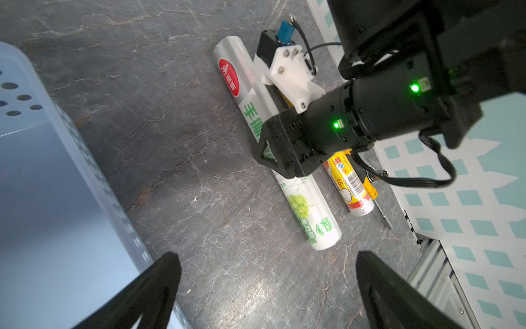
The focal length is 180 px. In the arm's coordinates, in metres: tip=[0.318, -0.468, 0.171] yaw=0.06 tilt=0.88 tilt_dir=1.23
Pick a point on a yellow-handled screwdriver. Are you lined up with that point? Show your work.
Yellow-handled screwdriver: at (373, 188)
Going straight down, the gripper lands at: (211, 241)
Offset right in the image ≈ 0.278 m
Offset up in the image ≈ 0.077 m
Image right, in the arm's axes = (cos(yaw), sin(yaw)) = (cos(0.06), sin(0.06)) = (0.998, 0.060)
Image up, in the arm's axes = (-sin(yaw), cos(yaw)) = (-0.060, 0.998)
Move = offset right × image right + offset up × image up = 0.278 × (0.998, 0.060) + 0.077 × (-0.060, 0.998) = (0.273, 0.094) m
Goal = tip + move = (0.318, -0.468) + (0.273, 0.094) = (0.591, -0.374) m
Distance to move = √(0.273² + 0.094²) = 0.289 m
Lined up (within 0.02 m)? 0.289 ≥ 0.02, so no
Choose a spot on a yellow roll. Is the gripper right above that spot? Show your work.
Yellow roll: at (349, 188)
Going straight down, the gripper lands at: (211, 241)
Offset right in the image ≈ 0.210 m
Offset up in the image ≈ 0.072 m
Image right, in the arm's axes = (cos(yaw), sin(yaw)) = (cos(0.06), sin(0.06)) = (0.998, 0.060)
Image up, in the arm's axes = (-sin(yaw), cos(yaw)) = (-0.060, 0.998)
Move = offset right × image right + offset up × image up = 0.210 × (0.998, 0.060) + 0.072 × (-0.060, 0.998) = (0.205, 0.084) m
Goal = tip + move = (0.318, -0.468) + (0.205, 0.084) = (0.523, -0.384) m
Distance to move = √(0.205² + 0.084²) = 0.222 m
Lined up (within 0.02 m)? 0.222 ≥ 0.02, so no
